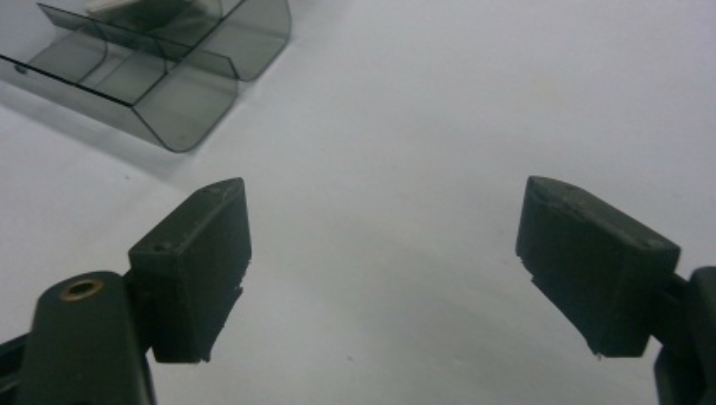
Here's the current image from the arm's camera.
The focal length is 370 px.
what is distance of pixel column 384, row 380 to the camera It's roughly 13.8 cm from the lens.
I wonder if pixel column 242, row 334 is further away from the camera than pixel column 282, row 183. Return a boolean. false
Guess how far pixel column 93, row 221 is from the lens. Close to 18.9 cm.
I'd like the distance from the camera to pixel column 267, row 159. That's 19.8 cm.
